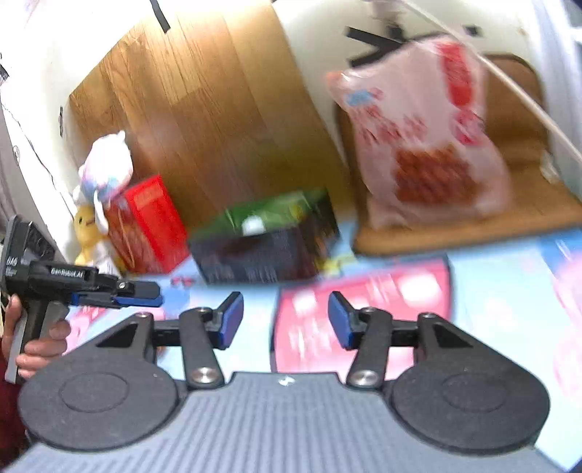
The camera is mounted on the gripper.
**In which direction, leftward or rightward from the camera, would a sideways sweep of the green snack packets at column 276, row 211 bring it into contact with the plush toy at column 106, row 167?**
Leftward.

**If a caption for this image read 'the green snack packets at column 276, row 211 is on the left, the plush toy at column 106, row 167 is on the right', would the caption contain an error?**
Yes.

